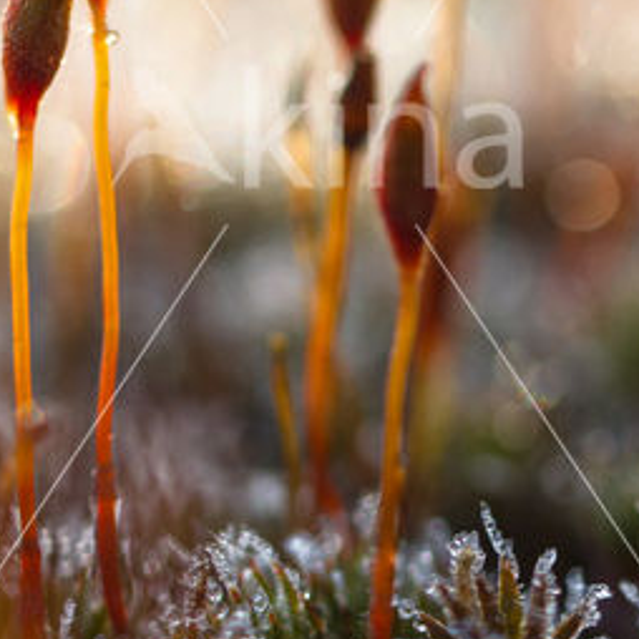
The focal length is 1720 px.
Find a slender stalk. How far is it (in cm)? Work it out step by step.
Location: (111, 348)
Endpoints: (96, 16), (116, 630)
Span in pixels = sqrt((116 - 96)^2 + (630 - 16)^2) = 614 px
Actual span ≈ 2.1 cm
Depth = focal length * actual span / span in pixels = 1720 * 2.1 / 614 = 5.9 cm
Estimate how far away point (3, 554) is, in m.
0.060
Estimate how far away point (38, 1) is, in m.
0.054
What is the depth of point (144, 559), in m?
0.062
